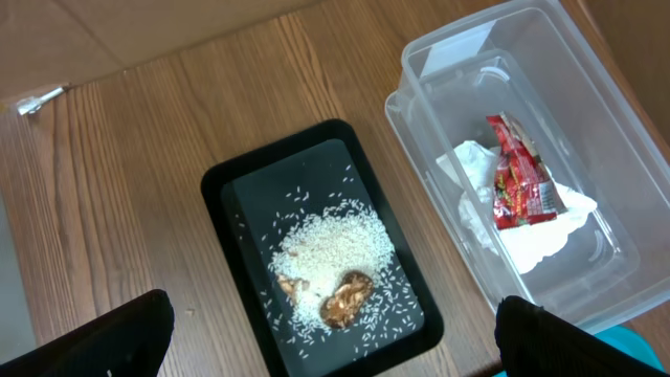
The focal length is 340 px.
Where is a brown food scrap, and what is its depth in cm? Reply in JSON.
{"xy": [340, 308], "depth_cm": 38.0}
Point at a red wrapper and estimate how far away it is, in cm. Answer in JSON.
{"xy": [527, 200], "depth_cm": 36.0}
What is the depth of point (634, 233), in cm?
39.6
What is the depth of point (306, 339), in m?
0.38
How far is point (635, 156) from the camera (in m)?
0.35
